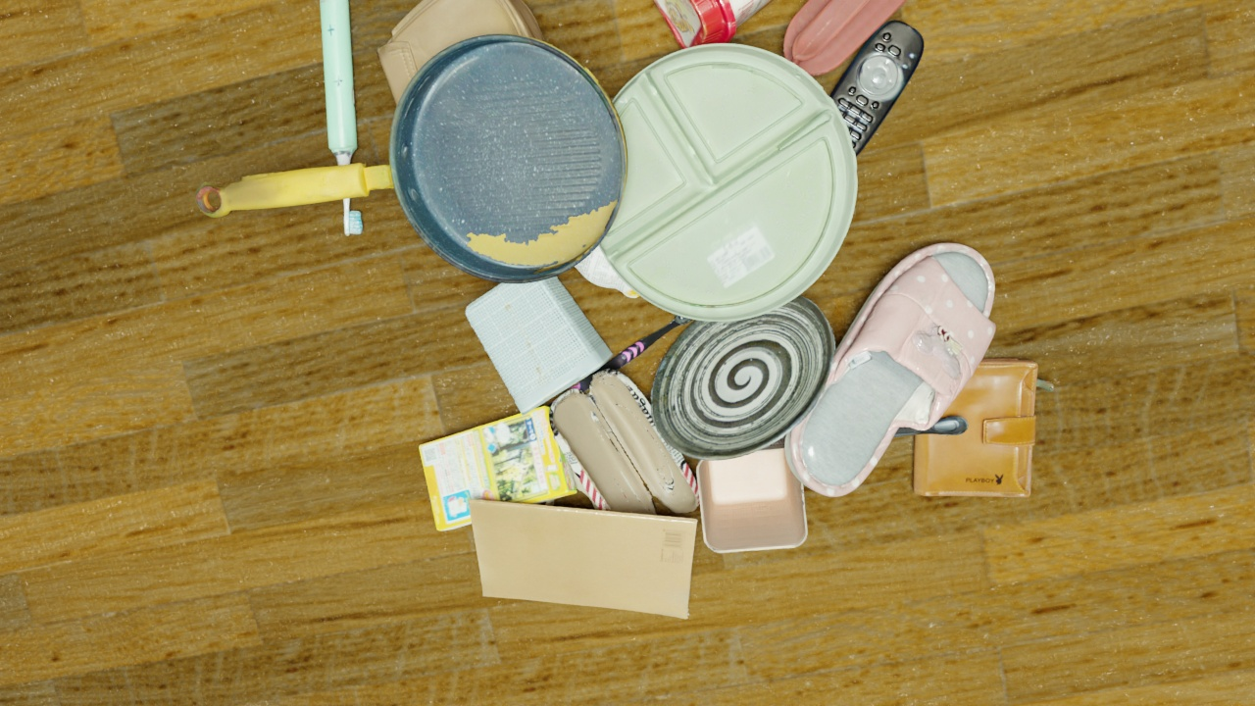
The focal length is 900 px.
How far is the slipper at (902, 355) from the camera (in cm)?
77.4
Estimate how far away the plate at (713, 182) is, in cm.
74.3
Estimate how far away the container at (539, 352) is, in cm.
83.3
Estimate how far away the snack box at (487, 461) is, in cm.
86.9
